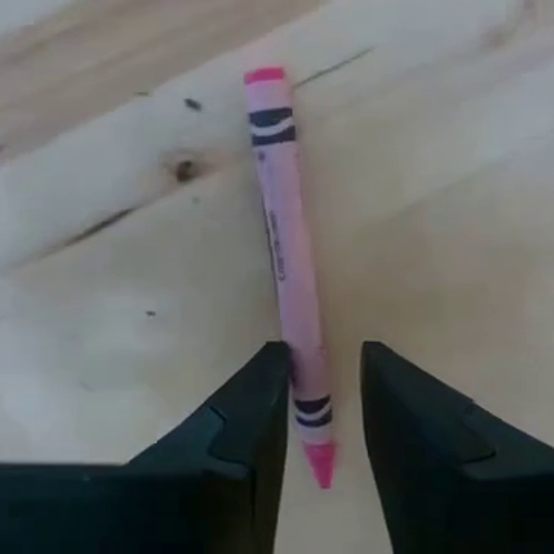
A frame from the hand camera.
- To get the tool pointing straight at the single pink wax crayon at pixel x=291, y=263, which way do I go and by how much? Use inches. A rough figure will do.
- The move is 0 inches to the left and 1 inch up.
